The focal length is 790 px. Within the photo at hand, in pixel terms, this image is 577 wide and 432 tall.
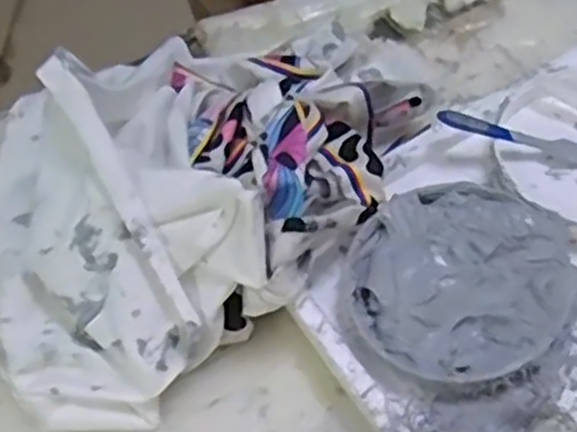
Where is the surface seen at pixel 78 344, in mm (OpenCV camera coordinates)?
(-92, 57, 363)

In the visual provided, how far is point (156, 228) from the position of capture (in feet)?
1.153

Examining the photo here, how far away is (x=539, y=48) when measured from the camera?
452 mm

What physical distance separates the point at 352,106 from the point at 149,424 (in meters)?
0.173

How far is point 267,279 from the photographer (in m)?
0.339

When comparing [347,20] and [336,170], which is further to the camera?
[347,20]

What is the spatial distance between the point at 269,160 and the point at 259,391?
103 millimetres

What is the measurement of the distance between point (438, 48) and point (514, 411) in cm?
22.9

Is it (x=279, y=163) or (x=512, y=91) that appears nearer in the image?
(x=279, y=163)

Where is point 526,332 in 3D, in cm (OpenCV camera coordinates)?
(10.1, 5.0, 33.0)

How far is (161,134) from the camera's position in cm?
39.7

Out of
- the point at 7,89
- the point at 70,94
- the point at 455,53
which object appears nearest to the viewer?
the point at 70,94

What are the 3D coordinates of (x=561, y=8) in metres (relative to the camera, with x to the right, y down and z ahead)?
(0.165, -0.126, 0.467)

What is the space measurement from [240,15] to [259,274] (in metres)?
0.223

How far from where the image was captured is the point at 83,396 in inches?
13.84

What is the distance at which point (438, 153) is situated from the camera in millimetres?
405

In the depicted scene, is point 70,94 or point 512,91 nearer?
point 70,94

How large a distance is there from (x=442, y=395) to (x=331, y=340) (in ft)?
0.174

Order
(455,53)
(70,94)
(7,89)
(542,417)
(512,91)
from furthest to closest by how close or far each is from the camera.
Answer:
(7,89), (455,53), (512,91), (70,94), (542,417)

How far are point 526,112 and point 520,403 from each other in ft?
0.532

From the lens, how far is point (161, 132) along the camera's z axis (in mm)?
398

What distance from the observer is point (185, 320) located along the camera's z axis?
34.6 cm

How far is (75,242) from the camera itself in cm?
36.0
